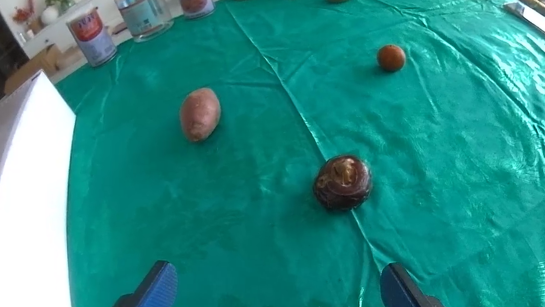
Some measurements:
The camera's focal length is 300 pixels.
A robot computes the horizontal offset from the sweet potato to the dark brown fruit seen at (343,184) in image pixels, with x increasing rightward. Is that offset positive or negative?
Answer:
positive
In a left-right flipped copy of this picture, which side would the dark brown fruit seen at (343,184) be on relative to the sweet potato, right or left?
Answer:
left
